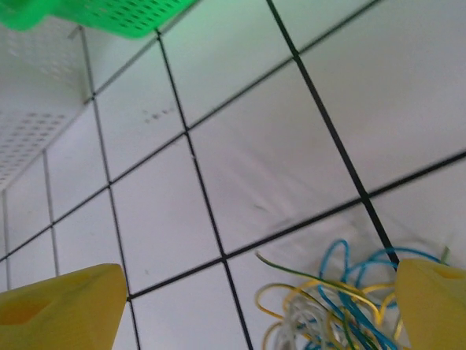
If the white basket located at [42, 70] were pushed a little toward the right edge of the frame, would it get farther from the centre? -> No.
Would turning the camera right swing it toward or away from the white basket located at [42, 70]? -> Away from.
